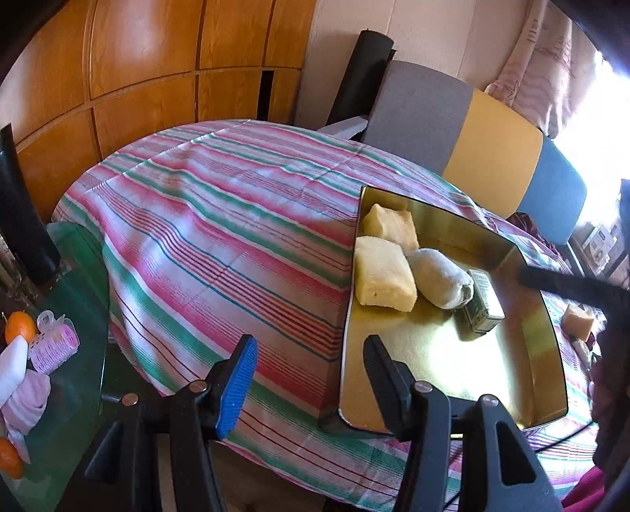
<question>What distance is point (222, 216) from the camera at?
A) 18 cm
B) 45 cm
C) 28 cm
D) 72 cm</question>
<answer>C</answer>
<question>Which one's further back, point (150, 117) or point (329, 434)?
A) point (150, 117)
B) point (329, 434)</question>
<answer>A</answer>
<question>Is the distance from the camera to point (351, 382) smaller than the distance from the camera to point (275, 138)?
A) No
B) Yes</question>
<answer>B</answer>
